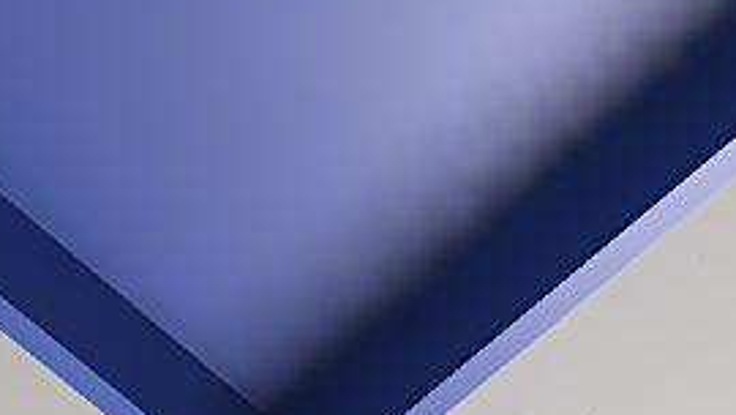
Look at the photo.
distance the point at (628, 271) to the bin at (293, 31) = 0.123 meters.
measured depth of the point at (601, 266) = 0.415 meters.
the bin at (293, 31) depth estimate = 0.436 meters.
